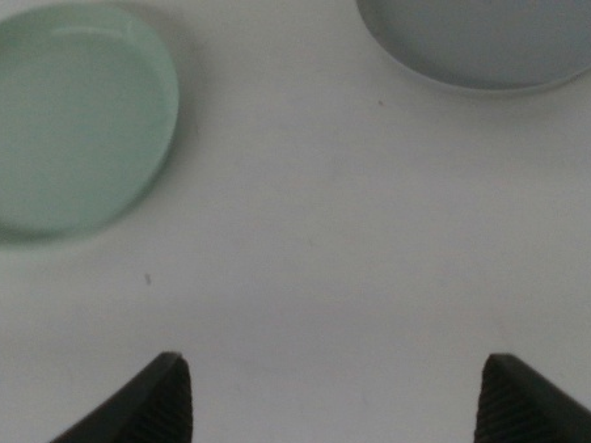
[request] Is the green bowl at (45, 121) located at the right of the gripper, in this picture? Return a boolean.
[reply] false
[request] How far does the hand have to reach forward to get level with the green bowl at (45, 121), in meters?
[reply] approx. 0.320 meters
